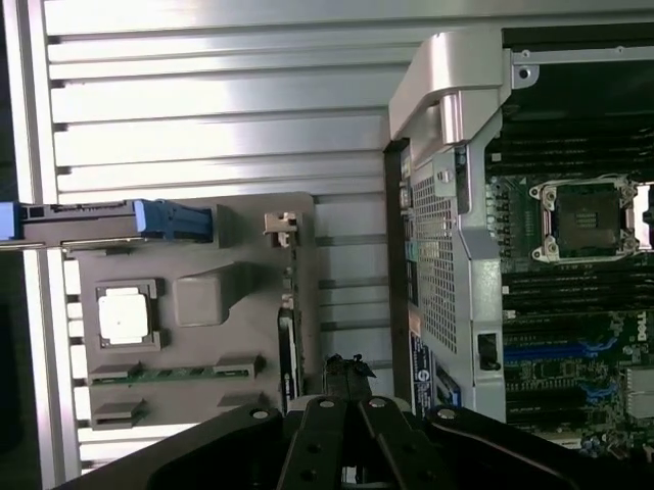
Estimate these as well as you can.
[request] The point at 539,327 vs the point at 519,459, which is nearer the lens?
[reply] The point at 519,459
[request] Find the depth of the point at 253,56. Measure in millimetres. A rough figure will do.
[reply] Roughly 370 mm
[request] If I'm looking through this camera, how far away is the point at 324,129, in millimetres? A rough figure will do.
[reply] Roughly 372 mm
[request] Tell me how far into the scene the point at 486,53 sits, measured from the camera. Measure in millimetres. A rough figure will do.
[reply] Roughly 205 mm
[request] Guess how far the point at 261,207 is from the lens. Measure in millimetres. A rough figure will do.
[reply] Roughly 369 mm
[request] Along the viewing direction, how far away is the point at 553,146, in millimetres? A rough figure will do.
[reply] Roughly 356 mm
